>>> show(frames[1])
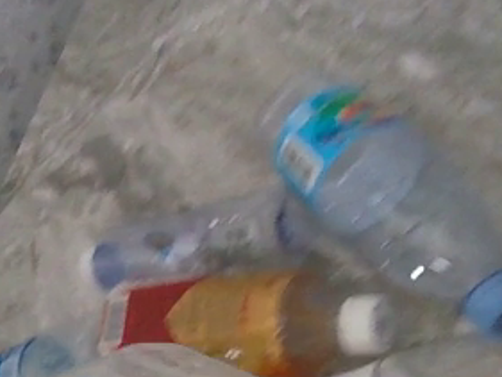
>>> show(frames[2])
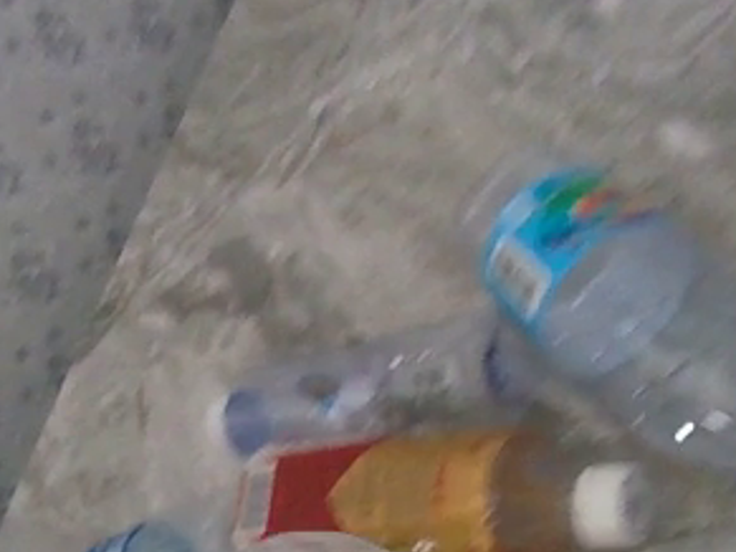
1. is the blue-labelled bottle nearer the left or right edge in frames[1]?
right
